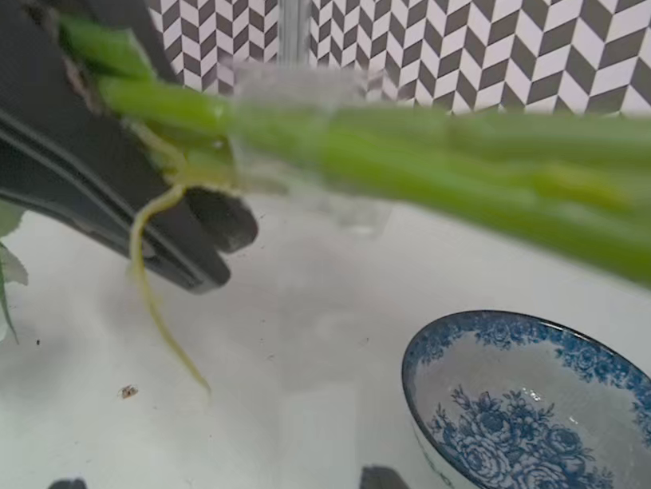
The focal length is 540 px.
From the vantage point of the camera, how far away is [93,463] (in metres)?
0.283

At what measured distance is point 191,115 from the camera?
0.214 ft

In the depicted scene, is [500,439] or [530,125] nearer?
[530,125]

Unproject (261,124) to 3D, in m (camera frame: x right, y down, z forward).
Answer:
(-0.007, -0.013, 0.061)

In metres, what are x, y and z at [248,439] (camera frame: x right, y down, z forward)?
(-0.046, 0.103, 0.315)

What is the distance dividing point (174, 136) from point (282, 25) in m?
0.687

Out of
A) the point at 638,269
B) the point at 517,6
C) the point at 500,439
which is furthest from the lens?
the point at 517,6

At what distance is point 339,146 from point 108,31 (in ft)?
0.126

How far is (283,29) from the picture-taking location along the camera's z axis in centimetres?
70.7

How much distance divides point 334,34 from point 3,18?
641 mm

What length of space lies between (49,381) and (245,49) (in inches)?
19.84

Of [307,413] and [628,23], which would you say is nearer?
[307,413]

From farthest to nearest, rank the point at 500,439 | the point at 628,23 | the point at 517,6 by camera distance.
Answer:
the point at 517,6 > the point at 628,23 > the point at 500,439

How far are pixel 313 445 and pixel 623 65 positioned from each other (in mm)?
349

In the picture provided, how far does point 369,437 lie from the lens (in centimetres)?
33.2

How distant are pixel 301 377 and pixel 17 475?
0.178 metres

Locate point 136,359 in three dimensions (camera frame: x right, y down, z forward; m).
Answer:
(-0.127, 0.073, 0.348)

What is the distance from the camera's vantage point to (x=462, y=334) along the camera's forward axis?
0.335 meters

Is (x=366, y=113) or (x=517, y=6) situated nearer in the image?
(x=366, y=113)

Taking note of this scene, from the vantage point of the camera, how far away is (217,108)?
0.064 meters

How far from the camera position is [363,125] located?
58mm

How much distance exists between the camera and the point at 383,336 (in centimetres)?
40.5

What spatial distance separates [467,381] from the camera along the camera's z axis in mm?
335
